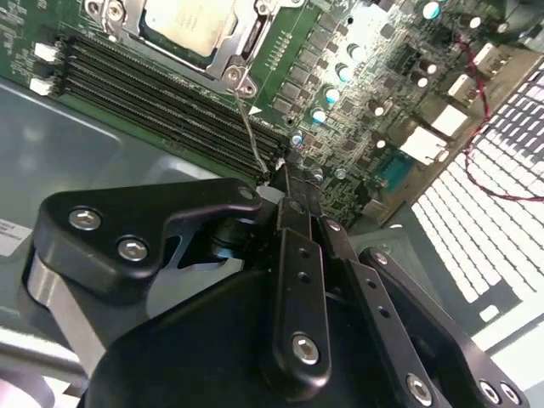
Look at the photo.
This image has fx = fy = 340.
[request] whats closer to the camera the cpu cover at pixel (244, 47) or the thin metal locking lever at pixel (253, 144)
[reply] cpu cover
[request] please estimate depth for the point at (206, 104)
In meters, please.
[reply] 0.208
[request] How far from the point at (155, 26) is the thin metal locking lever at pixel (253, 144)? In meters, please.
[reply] 0.085
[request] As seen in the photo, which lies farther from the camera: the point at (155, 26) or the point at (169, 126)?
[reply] point at (169, 126)
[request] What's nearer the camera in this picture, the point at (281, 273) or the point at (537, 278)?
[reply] point at (281, 273)
